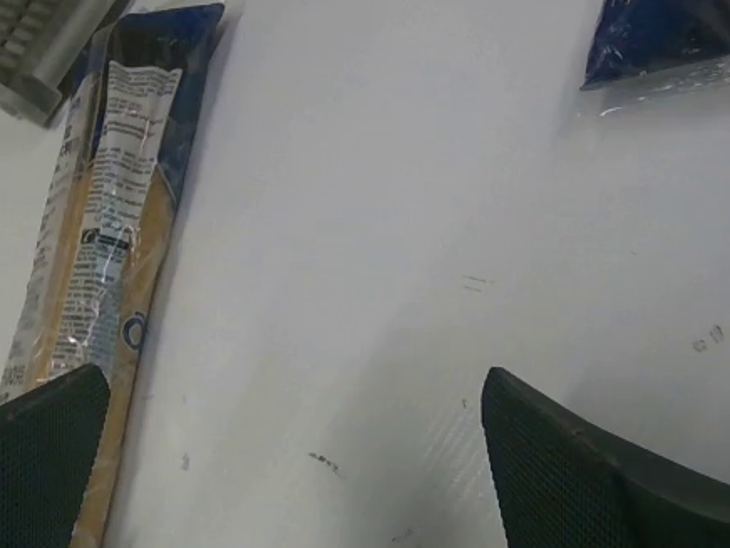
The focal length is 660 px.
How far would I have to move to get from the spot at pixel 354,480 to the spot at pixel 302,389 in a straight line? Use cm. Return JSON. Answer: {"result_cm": 3.7}
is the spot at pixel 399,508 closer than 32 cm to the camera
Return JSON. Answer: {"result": true}
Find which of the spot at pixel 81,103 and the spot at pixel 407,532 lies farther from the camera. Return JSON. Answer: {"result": "spot at pixel 81,103"}
